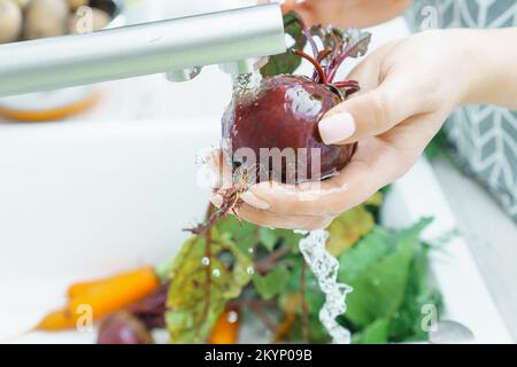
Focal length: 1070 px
I'm curious how wide the carrot located at <102, 297> is. (Unit: cm) Round it. Number only. 3
What depth does the camera see the beetroot located at <293, 116> at, in cm? Round it. Number only. 64
Could you tell me the width of the beetroot located at <293, 116>, in cm? Round it. Number only. 8
